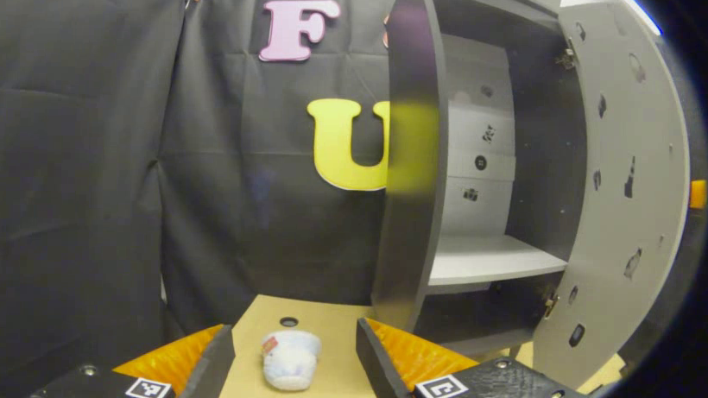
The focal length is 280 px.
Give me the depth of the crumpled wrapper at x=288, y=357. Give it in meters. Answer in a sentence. From the viewpoint of this photo, the crumpled wrapper at x=288, y=357 is 0.46 meters away.
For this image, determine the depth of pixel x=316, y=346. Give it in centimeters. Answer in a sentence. The depth of pixel x=316, y=346 is 53 centimeters.
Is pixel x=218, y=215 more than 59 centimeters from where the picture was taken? yep
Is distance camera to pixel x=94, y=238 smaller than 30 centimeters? nope
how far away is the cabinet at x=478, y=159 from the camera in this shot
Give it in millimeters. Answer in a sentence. Seen from the camera, the cabinet at x=478, y=159 lies at a depth of 711 millimeters.
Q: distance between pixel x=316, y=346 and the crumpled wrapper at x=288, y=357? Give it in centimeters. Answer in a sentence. The 3D distance between pixel x=316, y=346 and the crumpled wrapper at x=288, y=357 comes to 8 centimeters.
